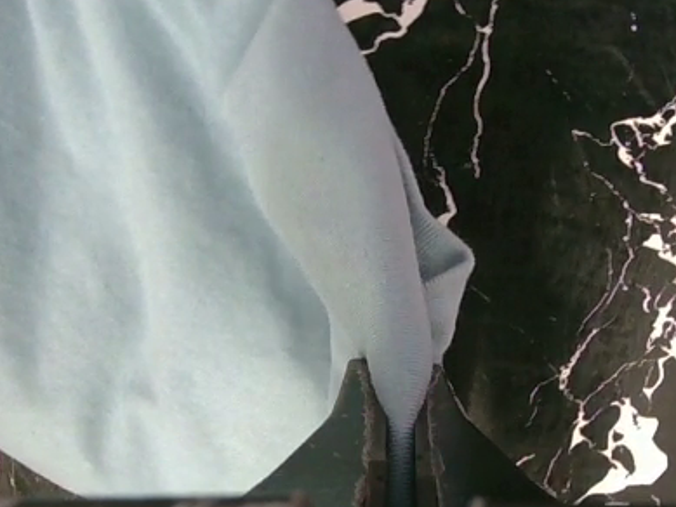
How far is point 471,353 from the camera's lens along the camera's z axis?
0.830ft

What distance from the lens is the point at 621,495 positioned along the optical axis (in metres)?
0.260

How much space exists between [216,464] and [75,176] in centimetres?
11.3

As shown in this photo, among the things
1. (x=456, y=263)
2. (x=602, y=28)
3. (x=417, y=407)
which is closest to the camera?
(x=417, y=407)

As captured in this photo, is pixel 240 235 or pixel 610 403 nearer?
pixel 240 235

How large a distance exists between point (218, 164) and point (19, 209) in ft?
0.250

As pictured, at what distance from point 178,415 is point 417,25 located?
16.0cm

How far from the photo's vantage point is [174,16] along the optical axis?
0.216 metres

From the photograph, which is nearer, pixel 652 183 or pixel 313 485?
pixel 313 485

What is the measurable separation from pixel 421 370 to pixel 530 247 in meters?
0.126

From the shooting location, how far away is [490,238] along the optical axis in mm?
241

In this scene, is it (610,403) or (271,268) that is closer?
(271,268)

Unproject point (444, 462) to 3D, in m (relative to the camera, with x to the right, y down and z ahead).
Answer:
(0.014, 0.028, 0.088)

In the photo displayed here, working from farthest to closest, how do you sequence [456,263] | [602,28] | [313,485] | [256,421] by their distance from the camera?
[256,421] → [602,28] → [456,263] → [313,485]

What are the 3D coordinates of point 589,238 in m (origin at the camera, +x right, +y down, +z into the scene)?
(0.090, -0.005, 0.237)

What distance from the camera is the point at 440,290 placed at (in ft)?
0.561

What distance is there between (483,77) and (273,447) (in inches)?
5.82

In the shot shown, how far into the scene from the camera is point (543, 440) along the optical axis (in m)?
0.258

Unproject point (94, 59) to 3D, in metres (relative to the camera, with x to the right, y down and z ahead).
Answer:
(-0.077, -0.061, 0.229)

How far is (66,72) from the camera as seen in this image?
0.234 meters

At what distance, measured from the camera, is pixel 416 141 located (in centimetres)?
23.7

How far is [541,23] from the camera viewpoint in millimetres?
221
